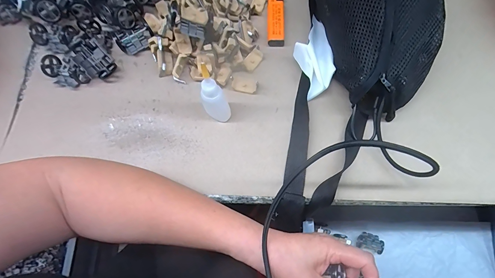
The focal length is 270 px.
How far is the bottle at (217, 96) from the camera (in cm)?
29.8
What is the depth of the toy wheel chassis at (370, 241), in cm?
53.1
